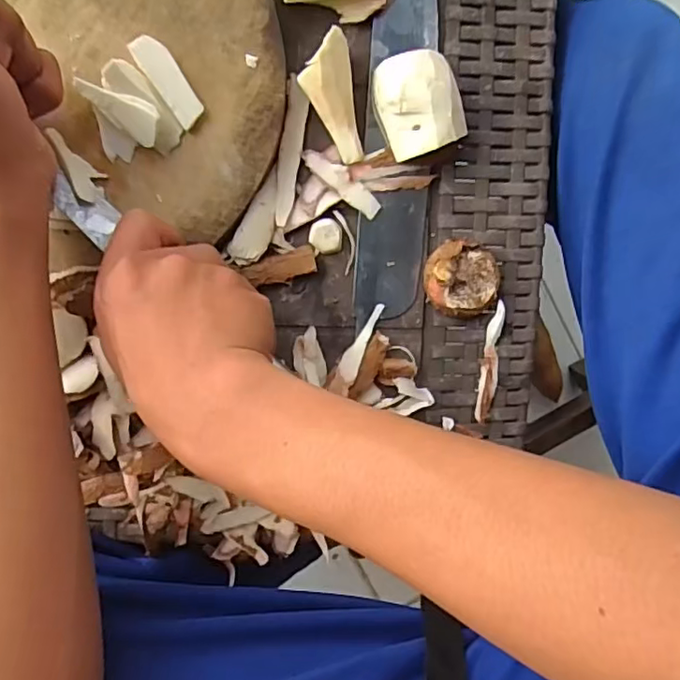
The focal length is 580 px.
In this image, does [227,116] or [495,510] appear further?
[227,116]

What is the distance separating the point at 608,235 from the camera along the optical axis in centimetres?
31.3

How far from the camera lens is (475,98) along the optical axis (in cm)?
32.4

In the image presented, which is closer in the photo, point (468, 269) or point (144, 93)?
point (144, 93)

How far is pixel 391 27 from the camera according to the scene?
0.317 meters

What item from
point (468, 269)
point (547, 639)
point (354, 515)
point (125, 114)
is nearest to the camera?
point (547, 639)

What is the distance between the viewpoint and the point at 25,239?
10.20 inches

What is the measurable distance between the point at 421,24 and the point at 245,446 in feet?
0.806

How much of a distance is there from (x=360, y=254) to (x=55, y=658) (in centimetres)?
23.3

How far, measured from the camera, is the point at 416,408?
1.090 ft

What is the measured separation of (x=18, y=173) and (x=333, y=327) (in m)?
0.170

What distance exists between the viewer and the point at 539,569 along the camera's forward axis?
16.5cm

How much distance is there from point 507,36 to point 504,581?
0.932ft

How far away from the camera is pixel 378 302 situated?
331 mm

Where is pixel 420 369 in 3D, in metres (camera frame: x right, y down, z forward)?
(0.046, 0.017, 0.337)

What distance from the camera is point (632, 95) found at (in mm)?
298

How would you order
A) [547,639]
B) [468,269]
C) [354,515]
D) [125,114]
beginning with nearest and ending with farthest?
1. [547,639]
2. [354,515]
3. [125,114]
4. [468,269]

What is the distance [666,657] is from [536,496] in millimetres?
50

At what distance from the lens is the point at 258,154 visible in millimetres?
308

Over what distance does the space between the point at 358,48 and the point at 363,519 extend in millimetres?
250

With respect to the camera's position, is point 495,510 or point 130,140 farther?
point 130,140

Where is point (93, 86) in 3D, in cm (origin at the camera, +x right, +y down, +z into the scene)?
(-12.2, -12.5, 28.9)

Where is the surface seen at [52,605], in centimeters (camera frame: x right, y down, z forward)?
(-11.2, 10.4, 22.9)
